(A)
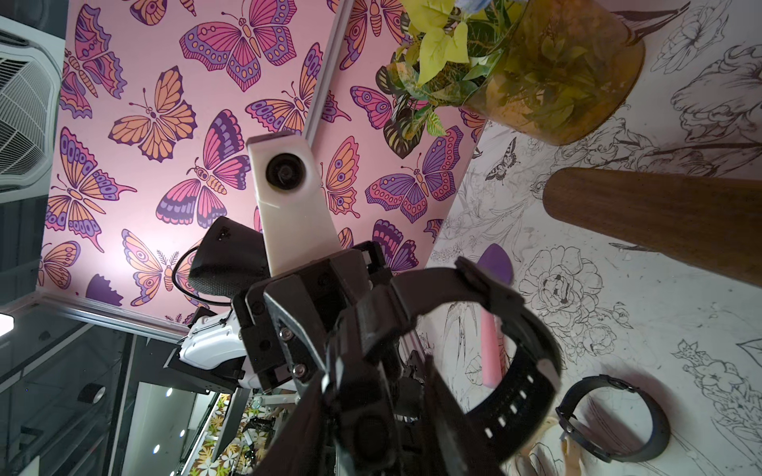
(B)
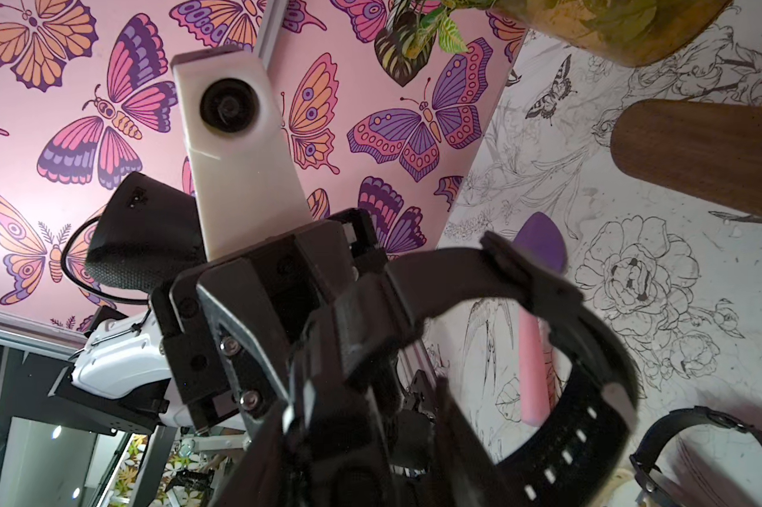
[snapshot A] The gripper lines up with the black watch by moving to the right.
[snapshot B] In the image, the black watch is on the right.
